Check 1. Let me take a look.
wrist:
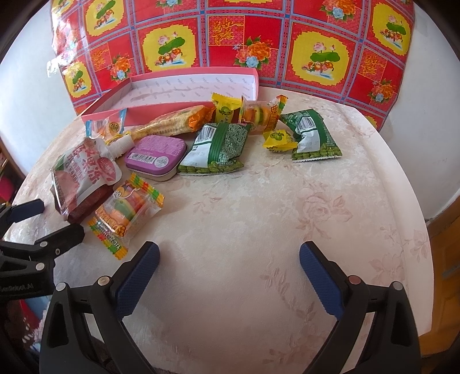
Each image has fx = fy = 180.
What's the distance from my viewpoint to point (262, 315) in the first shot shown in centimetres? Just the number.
9.0

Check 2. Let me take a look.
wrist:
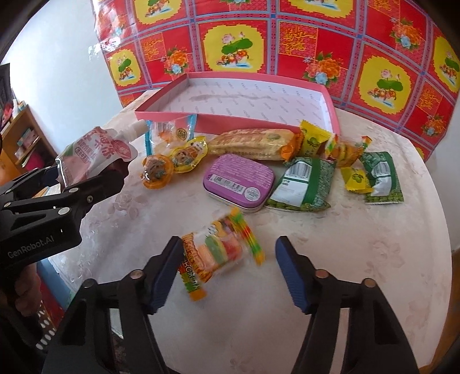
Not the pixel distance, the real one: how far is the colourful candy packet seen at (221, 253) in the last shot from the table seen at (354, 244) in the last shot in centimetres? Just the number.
11.6

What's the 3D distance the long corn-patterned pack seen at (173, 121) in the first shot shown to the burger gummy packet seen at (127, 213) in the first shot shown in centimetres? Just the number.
9.7

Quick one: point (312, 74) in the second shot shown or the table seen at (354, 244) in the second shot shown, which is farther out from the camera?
point (312, 74) in the second shot shown

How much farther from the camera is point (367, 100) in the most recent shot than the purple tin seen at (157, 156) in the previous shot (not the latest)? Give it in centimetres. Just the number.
7.8

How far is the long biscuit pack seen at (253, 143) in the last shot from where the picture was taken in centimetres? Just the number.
15.3

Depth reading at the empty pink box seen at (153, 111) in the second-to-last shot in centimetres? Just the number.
18.9

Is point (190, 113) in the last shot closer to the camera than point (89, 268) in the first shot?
nope

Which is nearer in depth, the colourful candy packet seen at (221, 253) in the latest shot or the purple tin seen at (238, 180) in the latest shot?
colourful candy packet

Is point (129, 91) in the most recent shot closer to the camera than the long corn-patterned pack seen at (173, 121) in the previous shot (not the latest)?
nope

